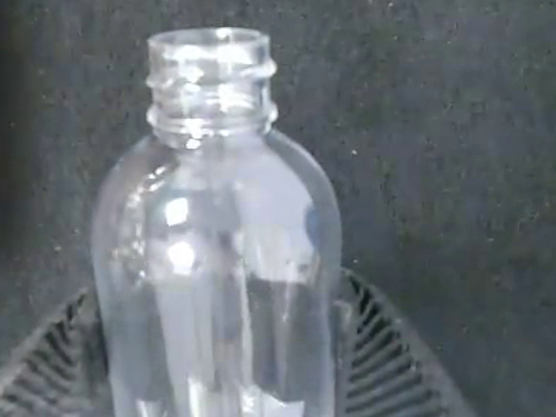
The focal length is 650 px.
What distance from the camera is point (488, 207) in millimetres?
172

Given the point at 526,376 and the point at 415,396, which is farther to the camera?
the point at 526,376

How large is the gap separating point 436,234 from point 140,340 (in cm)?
8.7

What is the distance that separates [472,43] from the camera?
0.18 meters

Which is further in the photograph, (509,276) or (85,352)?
(509,276)

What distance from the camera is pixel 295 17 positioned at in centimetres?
17.7

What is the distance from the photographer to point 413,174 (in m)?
0.17

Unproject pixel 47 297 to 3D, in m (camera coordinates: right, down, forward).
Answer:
(-0.058, 0.022, 0.161)

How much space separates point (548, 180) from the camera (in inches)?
6.85

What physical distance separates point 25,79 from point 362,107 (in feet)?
0.29

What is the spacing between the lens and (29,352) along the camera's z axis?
10.5 centimetres

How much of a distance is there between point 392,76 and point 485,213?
0.04 m

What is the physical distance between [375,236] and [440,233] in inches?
0.67

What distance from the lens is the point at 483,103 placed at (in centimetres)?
17.6

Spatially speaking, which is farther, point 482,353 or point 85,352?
point 482,353

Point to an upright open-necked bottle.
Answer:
[216, 267]

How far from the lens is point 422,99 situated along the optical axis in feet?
0.58

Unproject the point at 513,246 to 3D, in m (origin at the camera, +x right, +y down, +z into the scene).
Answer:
(0.061, 0.010, 0.171)
